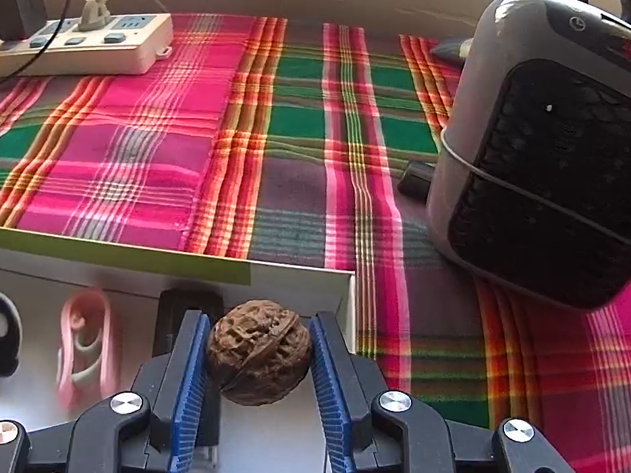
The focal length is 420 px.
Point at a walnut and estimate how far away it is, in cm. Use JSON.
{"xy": [259, 346], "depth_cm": 10.5}
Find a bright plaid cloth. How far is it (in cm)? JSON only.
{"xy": [293, 170], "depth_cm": 23.4}
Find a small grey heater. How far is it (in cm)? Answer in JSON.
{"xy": [578, 139], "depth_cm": 11.2}
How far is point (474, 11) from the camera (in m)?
0.385
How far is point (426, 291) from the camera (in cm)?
18.2
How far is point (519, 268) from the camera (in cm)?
15.8
